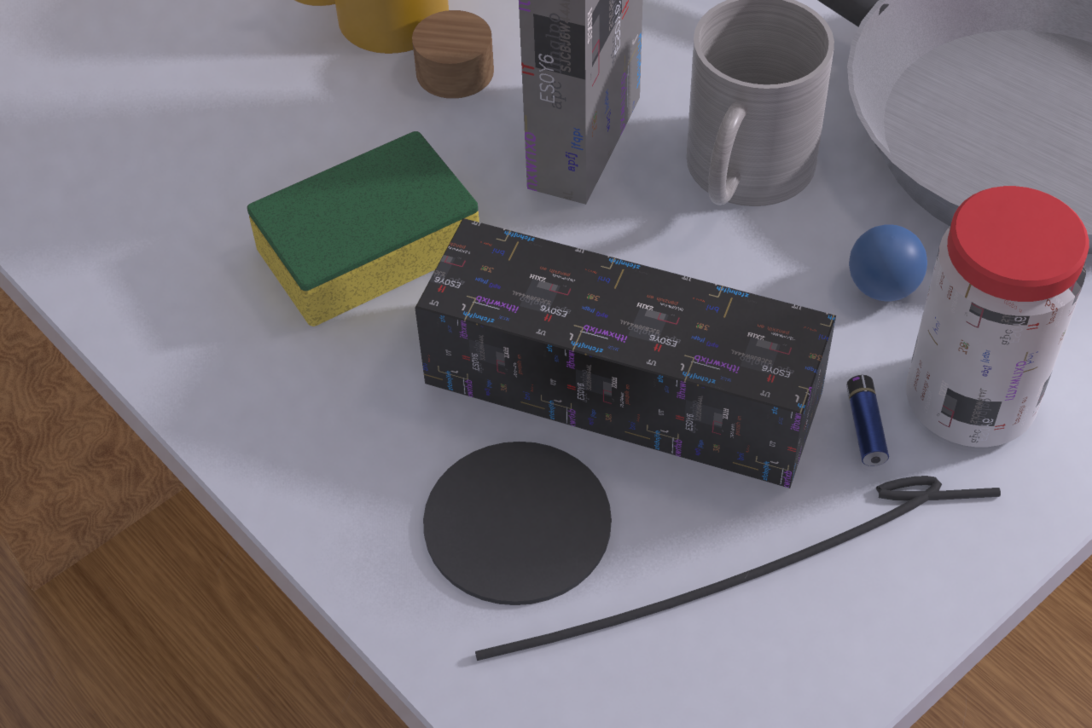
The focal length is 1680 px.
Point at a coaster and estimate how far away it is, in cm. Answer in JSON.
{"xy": [517, 522], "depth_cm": 85.6}
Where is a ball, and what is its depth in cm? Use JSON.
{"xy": [888, 262], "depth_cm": 91.3}
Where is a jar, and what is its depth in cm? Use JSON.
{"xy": [996, 314], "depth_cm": 79.3}
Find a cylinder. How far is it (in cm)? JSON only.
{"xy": [453, 54], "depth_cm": 103.6}
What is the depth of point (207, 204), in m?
1.003
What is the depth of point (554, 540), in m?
0.850
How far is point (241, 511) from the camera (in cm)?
86.9
